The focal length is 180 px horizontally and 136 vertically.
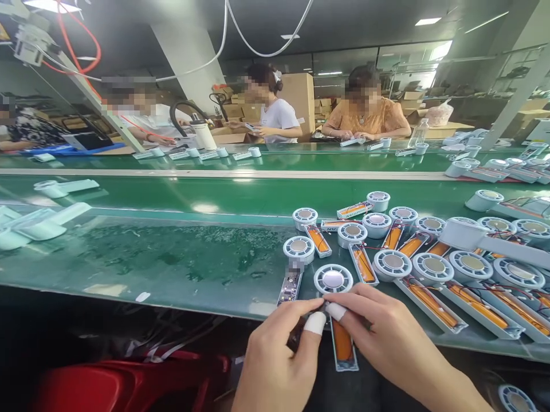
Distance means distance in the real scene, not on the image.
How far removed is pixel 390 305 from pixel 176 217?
60.5 cm

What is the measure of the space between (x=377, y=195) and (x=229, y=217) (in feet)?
1.397

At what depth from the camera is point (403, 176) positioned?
2.333 feet

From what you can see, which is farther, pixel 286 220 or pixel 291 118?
pixel 291 118

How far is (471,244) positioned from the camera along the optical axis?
0.244 metres

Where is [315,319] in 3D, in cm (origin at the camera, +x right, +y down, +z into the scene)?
(4.4, 16.5, 19.4)

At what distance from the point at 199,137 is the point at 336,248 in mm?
1319

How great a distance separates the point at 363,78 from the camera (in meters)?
0.804

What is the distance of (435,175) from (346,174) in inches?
15.32

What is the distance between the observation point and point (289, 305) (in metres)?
0.196

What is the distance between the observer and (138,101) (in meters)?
1.777

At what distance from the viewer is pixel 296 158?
64.66 inches

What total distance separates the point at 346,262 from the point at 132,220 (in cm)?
64.1

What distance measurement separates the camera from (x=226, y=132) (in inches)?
81.68

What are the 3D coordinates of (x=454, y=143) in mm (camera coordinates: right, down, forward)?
(954, -450, 804)

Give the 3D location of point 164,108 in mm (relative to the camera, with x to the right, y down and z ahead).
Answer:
(-975, -1171, 1876)

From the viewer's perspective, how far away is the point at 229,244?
0.457 m

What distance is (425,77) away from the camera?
6123mm

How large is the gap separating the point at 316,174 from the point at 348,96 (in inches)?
24.43
